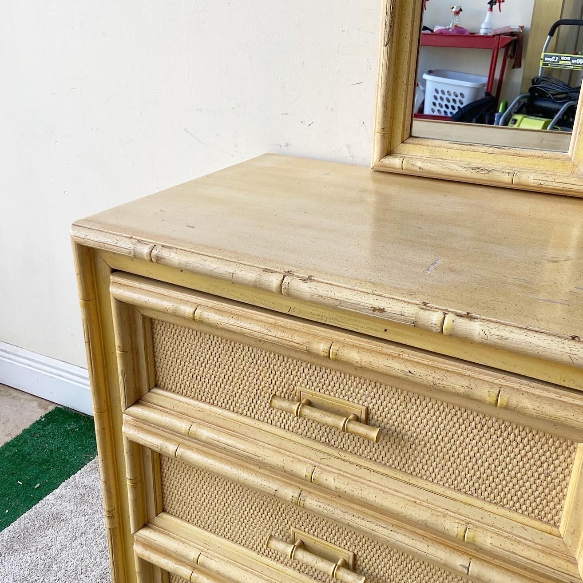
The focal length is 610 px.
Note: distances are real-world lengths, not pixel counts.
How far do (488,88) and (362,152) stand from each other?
251 mm

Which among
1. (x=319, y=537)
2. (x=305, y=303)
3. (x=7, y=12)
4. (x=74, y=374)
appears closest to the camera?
(x=305, y=303)

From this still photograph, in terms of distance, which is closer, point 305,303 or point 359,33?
point 305,303

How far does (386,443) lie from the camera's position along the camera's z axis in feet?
2.27

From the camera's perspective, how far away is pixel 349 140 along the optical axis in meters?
1.08

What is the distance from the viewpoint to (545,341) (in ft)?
1.73

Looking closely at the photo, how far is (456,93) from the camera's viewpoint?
0.91 metres

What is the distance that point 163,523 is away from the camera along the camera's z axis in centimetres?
93

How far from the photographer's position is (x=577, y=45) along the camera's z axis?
82cm

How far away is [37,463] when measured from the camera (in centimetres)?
157

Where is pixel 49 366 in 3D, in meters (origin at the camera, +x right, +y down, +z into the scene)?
(-0.69, 0.21, 1.76)

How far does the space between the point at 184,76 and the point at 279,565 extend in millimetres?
891

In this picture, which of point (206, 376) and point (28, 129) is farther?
point (28, 129)

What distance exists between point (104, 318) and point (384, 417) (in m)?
0.40

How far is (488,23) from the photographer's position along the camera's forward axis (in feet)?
2.82

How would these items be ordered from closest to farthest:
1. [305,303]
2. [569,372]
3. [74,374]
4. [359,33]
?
[569,372] → [305,303] → [359,33] → [74,374]

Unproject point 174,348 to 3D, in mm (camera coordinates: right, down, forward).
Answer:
(-155, 76, 814)

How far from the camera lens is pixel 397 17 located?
90cm

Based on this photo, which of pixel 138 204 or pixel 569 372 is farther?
pixel 138 204

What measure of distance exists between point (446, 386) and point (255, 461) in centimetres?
28

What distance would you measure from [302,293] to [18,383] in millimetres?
1490

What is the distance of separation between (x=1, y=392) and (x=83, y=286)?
124 cm

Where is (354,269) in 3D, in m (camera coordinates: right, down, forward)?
(0.07, -0.02, 0.64)
